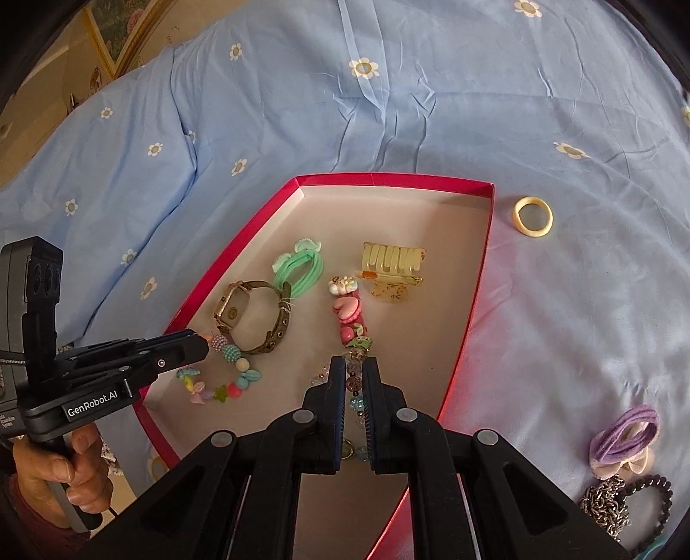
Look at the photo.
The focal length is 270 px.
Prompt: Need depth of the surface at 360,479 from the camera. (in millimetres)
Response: 111 mm

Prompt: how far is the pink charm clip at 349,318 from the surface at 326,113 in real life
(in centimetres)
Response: 39.1 cm

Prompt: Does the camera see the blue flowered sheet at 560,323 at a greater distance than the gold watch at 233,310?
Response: No

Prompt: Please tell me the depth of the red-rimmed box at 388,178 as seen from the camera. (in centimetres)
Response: 22.6 cm

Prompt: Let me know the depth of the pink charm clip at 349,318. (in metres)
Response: 0.164 m

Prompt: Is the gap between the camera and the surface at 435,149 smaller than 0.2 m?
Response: No

